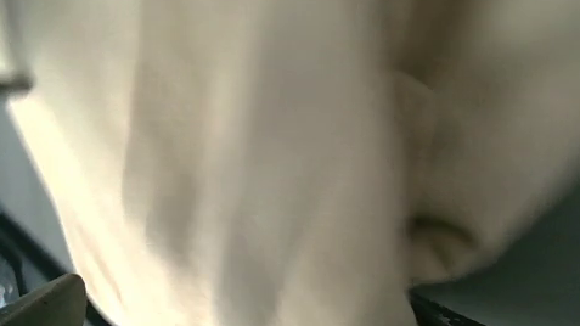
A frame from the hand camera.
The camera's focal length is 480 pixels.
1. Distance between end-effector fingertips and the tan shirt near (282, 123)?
6.1 cm
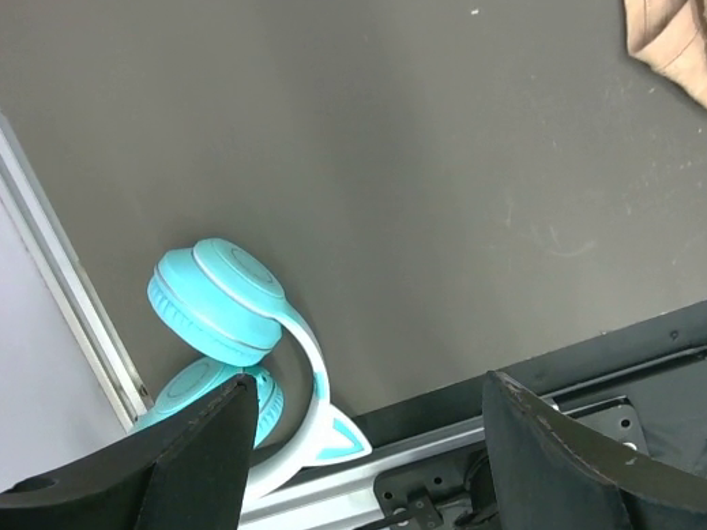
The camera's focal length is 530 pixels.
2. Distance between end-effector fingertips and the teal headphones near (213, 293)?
18.5 cm
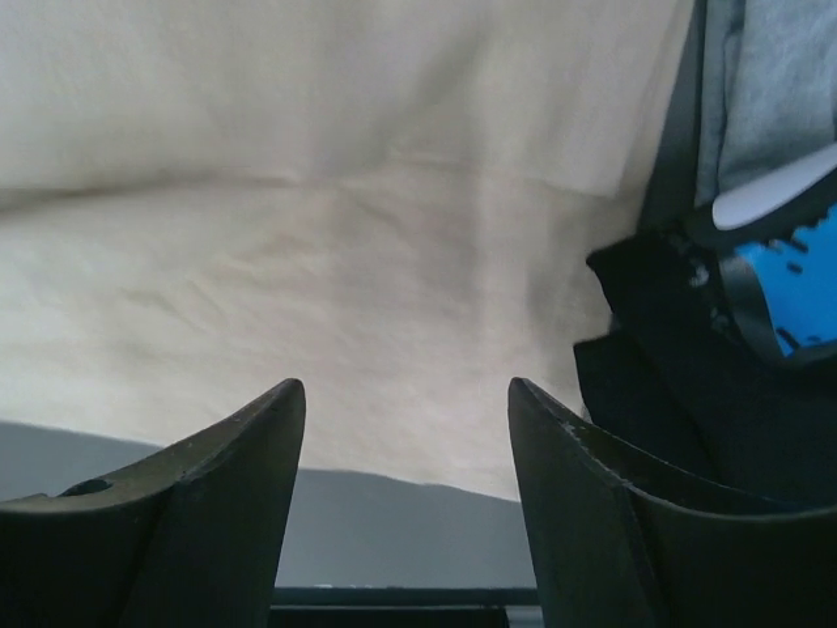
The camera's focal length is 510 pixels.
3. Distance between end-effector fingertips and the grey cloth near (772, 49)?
13.9 cm
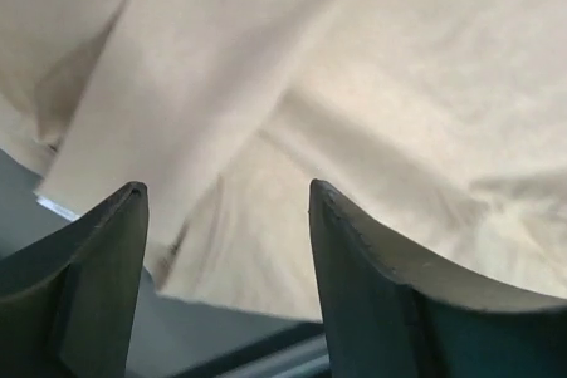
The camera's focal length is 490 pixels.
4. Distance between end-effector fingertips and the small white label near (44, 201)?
15.7 cm
